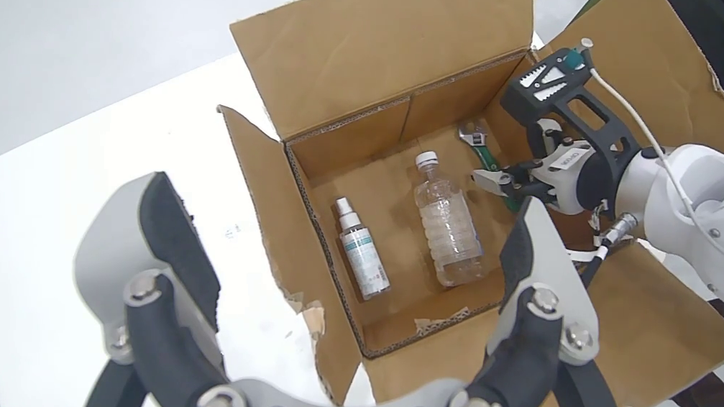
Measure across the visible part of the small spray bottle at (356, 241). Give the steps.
Real size ≈ 14.0 cm
Edges: (339, 198), (377, 294)
Size in pixels = √((377 − 339)² + (294 − 198)²) = 103 px
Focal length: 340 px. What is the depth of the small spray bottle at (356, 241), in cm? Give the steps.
Depth = focal length × real size / size in pixels = 340 × 14.0 / 103 = 46.2 cm
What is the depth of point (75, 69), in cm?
124.5
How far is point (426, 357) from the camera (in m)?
0.304
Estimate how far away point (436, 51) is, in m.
0.365
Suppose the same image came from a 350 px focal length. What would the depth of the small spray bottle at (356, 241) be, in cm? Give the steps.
Depth = focal length × real size / size in pixels = 350 × 14.0 / 103 = 47.6 cm
